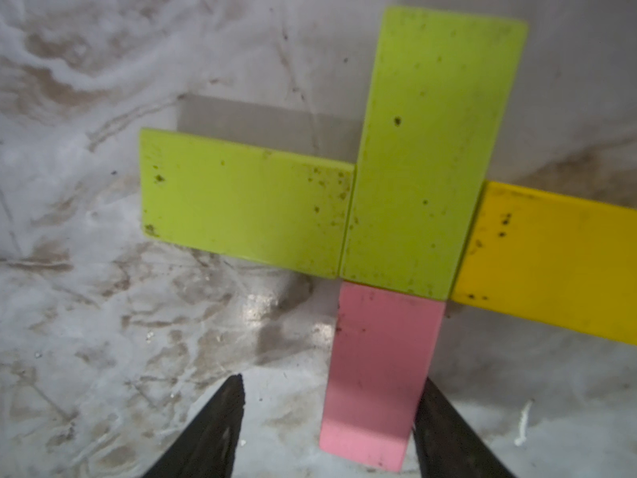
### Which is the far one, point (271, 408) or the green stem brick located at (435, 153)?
point (271, 408)

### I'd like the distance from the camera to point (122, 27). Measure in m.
approx. 0.08 m

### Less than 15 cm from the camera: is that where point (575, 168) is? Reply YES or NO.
YES

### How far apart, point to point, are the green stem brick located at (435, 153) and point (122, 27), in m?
approx. 0.10 m

